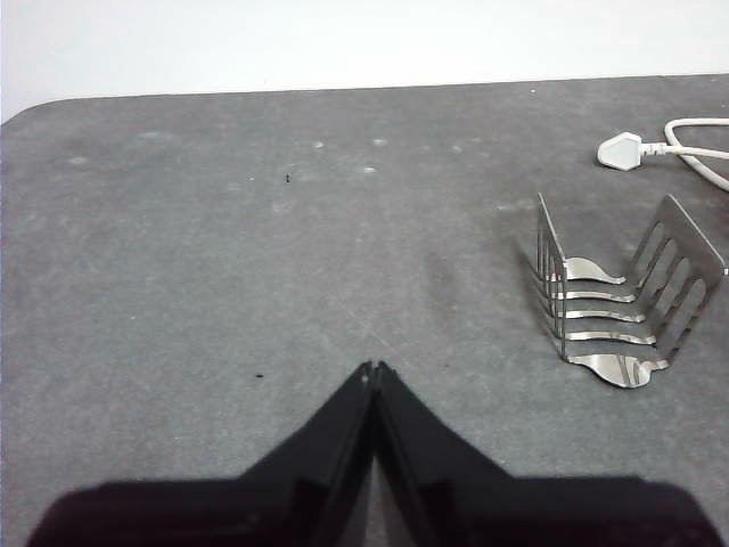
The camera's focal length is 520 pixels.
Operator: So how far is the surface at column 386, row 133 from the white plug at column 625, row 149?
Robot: about 9.2 inches
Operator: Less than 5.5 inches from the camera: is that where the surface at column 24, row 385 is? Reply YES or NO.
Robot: NO
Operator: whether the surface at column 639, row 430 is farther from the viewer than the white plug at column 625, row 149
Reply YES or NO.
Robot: NO
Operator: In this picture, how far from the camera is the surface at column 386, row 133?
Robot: about 21.9 inches
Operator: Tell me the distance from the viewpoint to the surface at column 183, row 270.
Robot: about 13.8 inches
